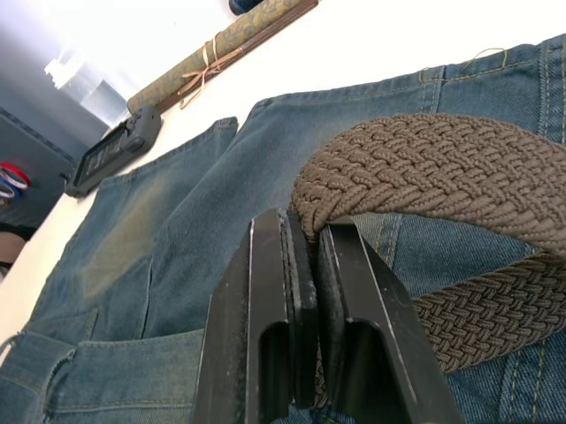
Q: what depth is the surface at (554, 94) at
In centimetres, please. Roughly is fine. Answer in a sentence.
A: The camera's distance to the surface at (554, 94) comes out to 17 cm.
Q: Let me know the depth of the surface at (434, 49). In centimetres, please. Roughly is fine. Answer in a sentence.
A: The camera sees the surface at (434, 49) at a depth of 25 cm.
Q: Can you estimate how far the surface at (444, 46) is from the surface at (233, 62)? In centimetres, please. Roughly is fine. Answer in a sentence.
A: Going straight from the surface at (233, 62) to the surface at (444, 46) covers 36 cm.
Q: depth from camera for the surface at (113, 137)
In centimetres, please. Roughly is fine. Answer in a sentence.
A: From the lens, the surface at (113, 137) is about 58 cm away.
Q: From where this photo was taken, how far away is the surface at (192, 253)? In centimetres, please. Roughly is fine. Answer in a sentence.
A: Relative to the camera, the surface at (192, 253) sits at a depth of 28 cm.
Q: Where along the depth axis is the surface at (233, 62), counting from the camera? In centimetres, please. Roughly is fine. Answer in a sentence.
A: The range from the camera to the surface at (233, 62) is 52 cm.
